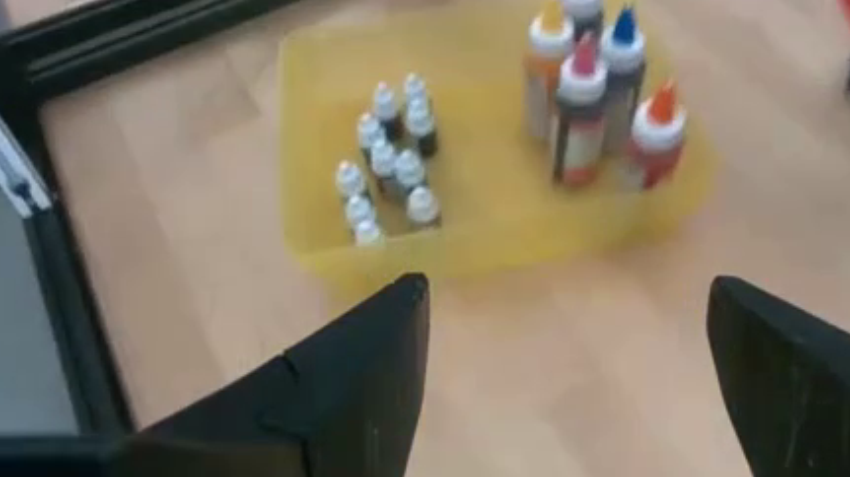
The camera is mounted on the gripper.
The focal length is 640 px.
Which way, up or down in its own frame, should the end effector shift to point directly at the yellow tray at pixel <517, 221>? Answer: To aim directly at the yellow tray at pixel <517, 221>, the end effector must shift, in its own frame, down.
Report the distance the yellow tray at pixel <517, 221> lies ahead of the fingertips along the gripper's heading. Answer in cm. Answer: The gripper's remaining advance to be level with the yellow tray at pixel <517, 221> is 25.1 cm.
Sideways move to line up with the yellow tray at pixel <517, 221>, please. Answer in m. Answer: Measured sideways from the fingers, the position of the yellow tray at pixel <517, 221> is 0.012 m left.
